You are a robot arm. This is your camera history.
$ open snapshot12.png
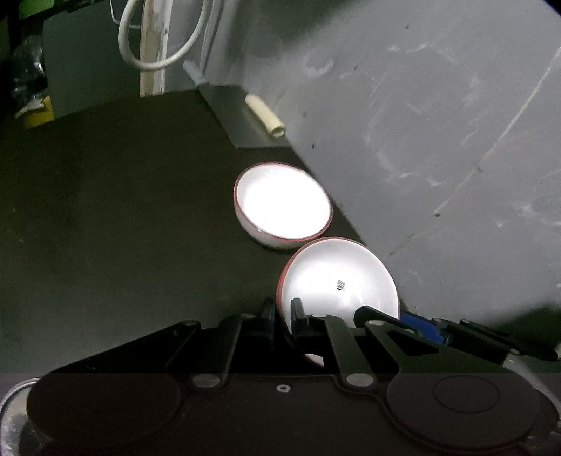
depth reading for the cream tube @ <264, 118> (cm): 33.2
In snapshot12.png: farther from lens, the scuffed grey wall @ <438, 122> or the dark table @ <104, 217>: dark table
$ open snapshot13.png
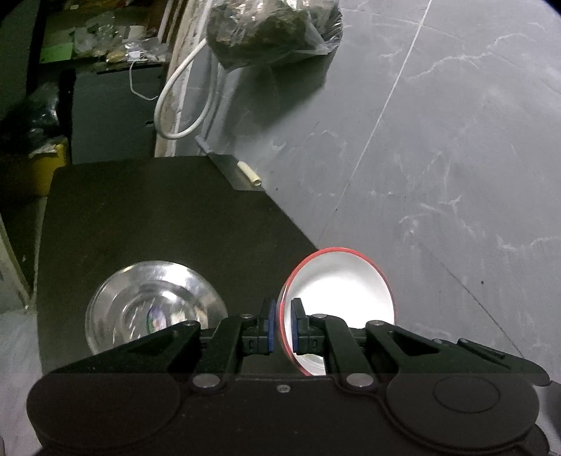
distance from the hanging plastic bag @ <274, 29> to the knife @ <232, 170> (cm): 36.1
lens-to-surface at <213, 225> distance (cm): 45.9
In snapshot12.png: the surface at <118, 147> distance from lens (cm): 25.2
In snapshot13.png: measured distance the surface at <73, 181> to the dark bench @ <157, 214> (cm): 23.0
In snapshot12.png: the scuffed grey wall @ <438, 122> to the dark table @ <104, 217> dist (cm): 30.1
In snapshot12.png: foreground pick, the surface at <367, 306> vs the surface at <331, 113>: surface at <367, 306>
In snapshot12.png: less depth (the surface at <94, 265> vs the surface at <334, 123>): surface at <94, 265>
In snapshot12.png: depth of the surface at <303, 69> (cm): 26.9
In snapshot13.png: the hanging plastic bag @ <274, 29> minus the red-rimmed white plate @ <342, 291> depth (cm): 14.2
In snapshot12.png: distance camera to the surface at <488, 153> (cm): 13.9
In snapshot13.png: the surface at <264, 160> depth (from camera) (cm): 59.8
